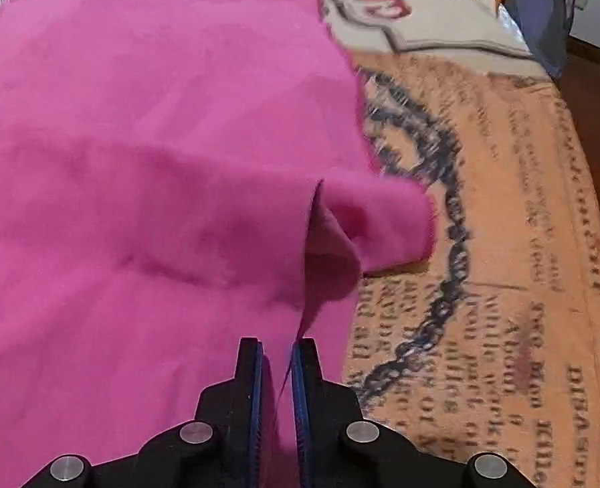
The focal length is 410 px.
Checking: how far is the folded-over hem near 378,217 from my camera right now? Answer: Somewhere near 138 millimeters.
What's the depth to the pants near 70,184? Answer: Close to 124 millimeters.
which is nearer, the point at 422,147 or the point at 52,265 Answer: Pretty sure it's the point at 52,265.
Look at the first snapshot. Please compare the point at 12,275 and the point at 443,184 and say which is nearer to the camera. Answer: Pretty sure it's the point at 12,275.
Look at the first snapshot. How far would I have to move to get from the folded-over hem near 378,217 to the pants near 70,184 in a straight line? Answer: Straight line: 106 millimeters.
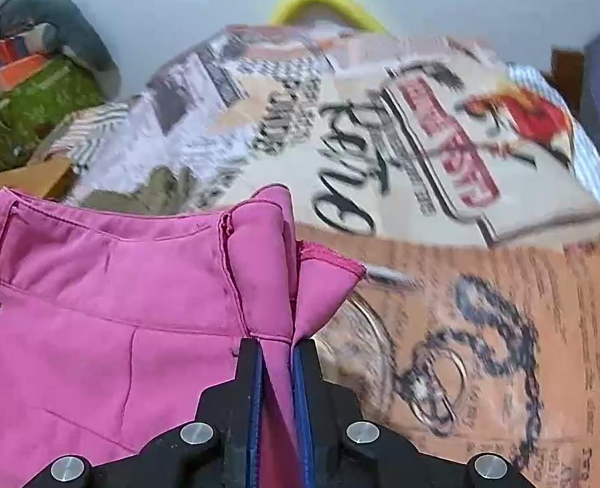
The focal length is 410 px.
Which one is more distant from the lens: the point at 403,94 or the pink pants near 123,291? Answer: The point at 403,94 is further.
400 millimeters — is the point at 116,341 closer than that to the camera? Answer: yep
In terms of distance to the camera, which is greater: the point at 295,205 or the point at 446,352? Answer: The point at 295,205, I'd say.
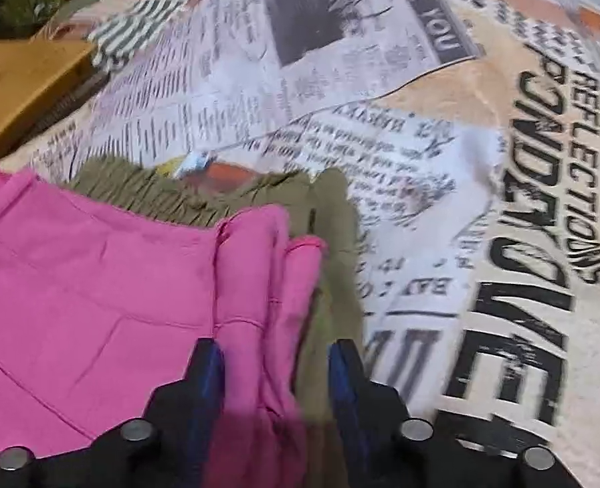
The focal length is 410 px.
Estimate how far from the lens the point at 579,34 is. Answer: About 274 millimeters.
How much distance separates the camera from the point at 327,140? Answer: Around 267 millimeters.
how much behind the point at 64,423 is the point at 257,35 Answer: Just about 191 millimeters.
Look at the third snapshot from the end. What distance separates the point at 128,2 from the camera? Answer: Maybe 199 millimeters.
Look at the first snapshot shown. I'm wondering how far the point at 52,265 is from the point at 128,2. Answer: Somewhere around 171 millimeters.
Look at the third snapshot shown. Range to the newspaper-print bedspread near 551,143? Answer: It's about 238 millimeters away.
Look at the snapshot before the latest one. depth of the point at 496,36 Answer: 1176 millimeters.
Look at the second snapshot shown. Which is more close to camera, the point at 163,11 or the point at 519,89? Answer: The point at 519,89, it seems.
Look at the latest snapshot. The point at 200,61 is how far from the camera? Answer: Somewhere near 307 millimeters.
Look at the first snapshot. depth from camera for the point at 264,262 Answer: 124 millimeters or so.
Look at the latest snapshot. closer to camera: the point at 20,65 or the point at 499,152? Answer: The point at 499,152 is closer to the camera.
